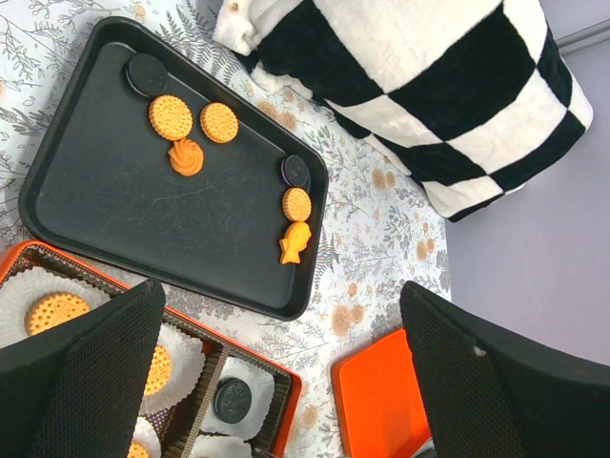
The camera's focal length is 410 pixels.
To separate the round cookie at pixel x=58, y=307 from the gripper, is it good advice to move the round cookie at pixel x=58, y=307 toward the camera image's left?
yes
If the round cookie at pixel x=58, y=307 gets towed away from the middle of the image, which side goes first, right or left?
left
